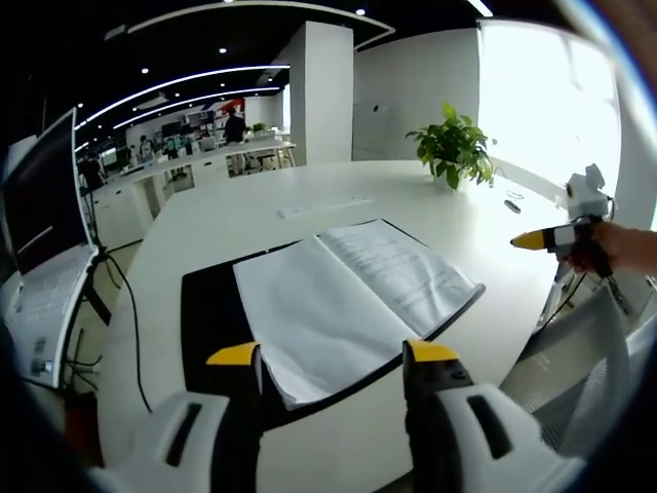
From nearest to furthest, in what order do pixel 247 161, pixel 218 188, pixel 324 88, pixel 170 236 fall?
pixel 170 236
pixel 218 188
pixel 324 88
pixel 247 161

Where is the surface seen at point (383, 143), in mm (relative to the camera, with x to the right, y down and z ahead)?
(832, -1653, 3116)

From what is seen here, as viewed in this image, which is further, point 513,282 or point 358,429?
point 513,282

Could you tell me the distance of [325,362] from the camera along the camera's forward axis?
0.756ft

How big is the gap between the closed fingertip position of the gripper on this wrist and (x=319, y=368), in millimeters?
138

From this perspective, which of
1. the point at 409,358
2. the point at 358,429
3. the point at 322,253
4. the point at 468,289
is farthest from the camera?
the point at 322,253

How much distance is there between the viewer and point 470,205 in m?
0.688

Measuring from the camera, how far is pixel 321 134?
2674 millimetres

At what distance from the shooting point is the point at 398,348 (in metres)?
0.240

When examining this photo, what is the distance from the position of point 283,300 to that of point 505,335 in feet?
1.179

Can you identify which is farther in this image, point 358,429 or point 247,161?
point 247,161

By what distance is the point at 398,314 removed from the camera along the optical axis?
28.3cm

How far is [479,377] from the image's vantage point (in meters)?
0.190

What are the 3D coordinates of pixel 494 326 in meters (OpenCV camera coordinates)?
(0.259, 0.126, 0.254)

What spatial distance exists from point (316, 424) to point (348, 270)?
0.814 feet

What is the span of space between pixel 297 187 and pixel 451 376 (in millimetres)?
801

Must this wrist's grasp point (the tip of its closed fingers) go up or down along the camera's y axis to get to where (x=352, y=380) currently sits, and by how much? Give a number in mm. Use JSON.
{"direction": "down", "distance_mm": 92}

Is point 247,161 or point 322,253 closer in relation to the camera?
point 322,253

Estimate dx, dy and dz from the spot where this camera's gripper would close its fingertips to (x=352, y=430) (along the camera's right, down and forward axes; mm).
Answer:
(18, 129, 45)

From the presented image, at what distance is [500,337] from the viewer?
0.234m

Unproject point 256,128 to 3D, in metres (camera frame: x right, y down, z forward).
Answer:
(-1.806, -2.828, 4.426)

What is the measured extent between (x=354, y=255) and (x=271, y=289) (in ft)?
0.531

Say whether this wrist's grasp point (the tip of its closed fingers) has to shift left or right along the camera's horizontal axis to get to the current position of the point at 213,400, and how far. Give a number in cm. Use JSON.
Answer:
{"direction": "left", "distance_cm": 4.4}

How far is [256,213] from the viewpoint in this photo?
600 mm

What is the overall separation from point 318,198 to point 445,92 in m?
2.674

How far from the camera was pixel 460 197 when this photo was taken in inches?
30.08

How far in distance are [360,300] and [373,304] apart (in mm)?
20
